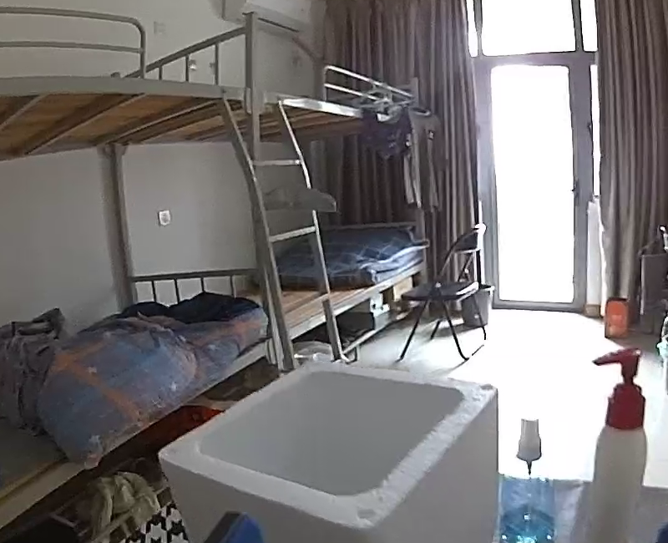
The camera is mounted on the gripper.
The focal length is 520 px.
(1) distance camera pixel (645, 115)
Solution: 303.8 centimeters.
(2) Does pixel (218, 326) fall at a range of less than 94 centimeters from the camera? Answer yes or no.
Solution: No.
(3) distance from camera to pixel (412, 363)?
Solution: 295.1 centimeters.
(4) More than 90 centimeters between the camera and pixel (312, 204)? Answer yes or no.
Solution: Yes.
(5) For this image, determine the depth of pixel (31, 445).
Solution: 136.4 centimeters.
